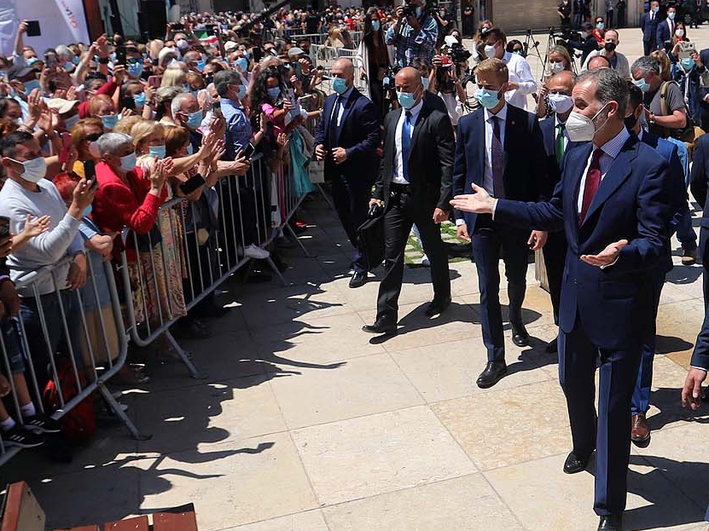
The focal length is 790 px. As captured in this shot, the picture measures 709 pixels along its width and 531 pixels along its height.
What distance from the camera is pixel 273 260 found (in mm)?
7964

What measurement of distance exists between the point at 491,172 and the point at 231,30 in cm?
1521

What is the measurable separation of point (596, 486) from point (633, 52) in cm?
3099

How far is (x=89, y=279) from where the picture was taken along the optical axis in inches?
186

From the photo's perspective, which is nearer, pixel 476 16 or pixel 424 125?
pixel 424 125

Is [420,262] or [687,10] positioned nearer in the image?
[420,262]

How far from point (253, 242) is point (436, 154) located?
2.25 meters

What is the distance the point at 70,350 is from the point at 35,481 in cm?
78

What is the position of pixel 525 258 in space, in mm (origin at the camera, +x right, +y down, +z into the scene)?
(1222, -49, 5887)

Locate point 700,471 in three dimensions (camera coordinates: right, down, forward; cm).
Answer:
(184, 111, 444)

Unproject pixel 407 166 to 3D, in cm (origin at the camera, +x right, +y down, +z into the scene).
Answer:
(39, -77, 621)

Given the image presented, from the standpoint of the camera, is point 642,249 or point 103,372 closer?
point 642,249

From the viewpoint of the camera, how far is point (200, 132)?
669cm

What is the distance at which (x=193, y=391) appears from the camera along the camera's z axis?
550cm

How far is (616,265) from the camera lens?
380 centimetres

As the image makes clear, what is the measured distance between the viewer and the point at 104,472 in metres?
4.52

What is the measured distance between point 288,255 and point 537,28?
162 ft

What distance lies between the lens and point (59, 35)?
621 inches

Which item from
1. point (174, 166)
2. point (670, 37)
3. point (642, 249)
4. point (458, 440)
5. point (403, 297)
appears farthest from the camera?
point (670, 37)

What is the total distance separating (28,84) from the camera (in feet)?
36.1

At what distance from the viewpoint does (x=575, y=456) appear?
4376 millimetres

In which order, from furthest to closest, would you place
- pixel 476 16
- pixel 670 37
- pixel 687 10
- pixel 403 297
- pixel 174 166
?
pixel 476 16 → pixel 687 10 → pixel 670 37 → pixel 403 297 → pixel 174 166

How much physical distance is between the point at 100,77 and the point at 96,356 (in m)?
7.49
